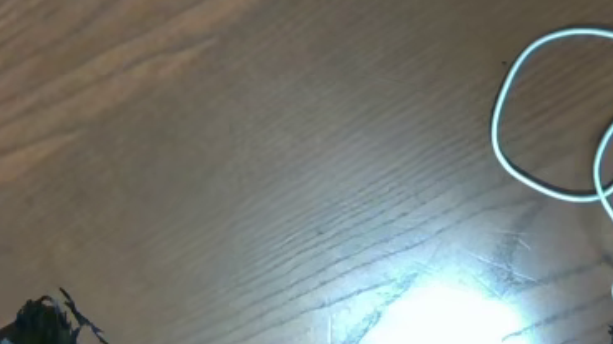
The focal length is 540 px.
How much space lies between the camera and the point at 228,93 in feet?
1.057

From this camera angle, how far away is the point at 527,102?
0.979 feet

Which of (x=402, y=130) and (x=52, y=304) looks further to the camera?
(x=52, y=304)

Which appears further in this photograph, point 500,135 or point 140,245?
point 140,245

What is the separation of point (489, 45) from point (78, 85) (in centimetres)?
24.5

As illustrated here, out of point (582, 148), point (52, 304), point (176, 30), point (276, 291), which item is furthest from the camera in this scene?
point (52, 304)

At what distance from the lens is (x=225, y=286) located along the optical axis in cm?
34.6

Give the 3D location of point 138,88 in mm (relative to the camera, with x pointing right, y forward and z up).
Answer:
(-101, 329, 50)

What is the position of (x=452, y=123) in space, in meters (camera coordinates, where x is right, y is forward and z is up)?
(0.084, 0.307, 0.028)

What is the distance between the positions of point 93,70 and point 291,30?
124 millimetres

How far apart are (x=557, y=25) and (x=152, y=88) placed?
0.776ft

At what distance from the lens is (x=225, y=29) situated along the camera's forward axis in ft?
1.034

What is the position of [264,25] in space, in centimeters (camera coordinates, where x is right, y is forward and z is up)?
(-2.4, 31.2, 8.5)

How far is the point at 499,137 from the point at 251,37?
0.154 metres

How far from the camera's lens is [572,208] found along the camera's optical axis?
306 mm

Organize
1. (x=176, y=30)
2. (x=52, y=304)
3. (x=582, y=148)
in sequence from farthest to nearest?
(x=52, y=304) → (x=176, y=30) → (x=582, y=148)

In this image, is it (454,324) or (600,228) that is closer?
(600,228)

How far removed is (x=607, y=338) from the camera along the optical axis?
31.7cm

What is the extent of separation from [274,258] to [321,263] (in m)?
0.029

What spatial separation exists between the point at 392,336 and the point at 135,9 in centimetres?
25.2

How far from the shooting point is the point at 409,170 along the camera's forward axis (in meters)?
0.315

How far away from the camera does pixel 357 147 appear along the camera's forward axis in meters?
0.317

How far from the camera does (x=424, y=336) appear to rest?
333mm
